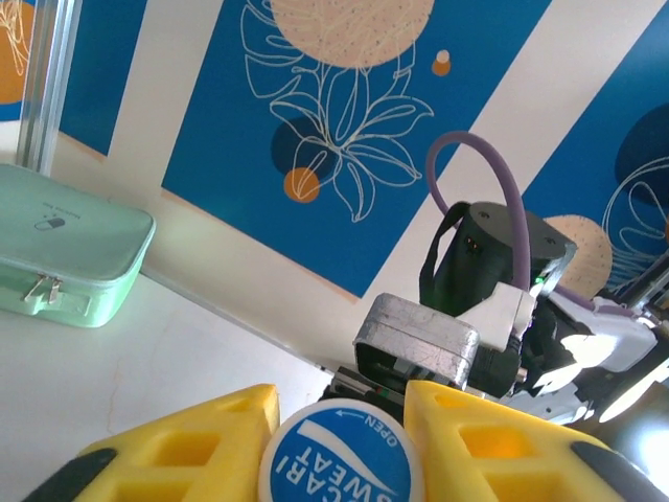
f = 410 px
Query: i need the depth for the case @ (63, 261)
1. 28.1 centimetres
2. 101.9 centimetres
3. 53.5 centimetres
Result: 3
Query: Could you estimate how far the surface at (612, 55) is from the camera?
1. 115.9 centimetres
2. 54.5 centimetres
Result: 2
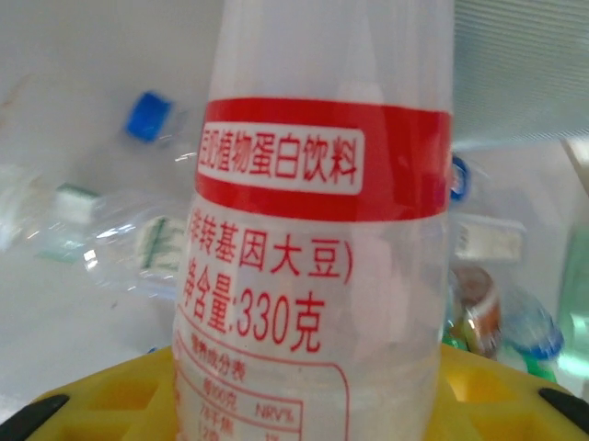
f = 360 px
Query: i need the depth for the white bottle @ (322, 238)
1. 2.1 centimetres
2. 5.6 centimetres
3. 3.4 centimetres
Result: 2
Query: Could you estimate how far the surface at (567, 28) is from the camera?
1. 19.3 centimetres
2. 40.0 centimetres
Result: 1
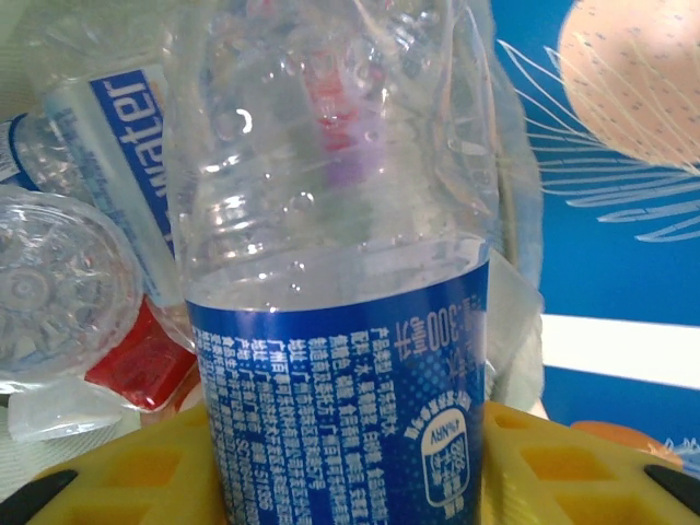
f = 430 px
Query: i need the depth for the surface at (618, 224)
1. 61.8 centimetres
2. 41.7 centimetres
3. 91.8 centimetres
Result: 2
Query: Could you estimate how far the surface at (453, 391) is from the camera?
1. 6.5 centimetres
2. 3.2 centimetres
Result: 1
